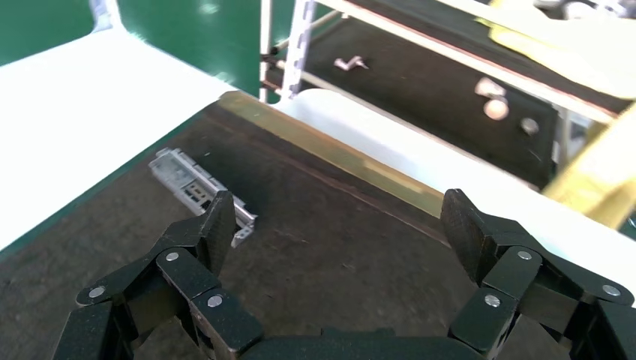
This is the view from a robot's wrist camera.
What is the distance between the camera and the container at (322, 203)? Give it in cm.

37.0 cm

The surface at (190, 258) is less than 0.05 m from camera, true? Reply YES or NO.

NO

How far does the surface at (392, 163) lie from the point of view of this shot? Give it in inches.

19.2 in

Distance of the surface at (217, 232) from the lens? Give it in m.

0.130 m

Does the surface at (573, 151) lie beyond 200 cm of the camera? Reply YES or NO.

NO

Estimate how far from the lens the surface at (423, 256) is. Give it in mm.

347 mm

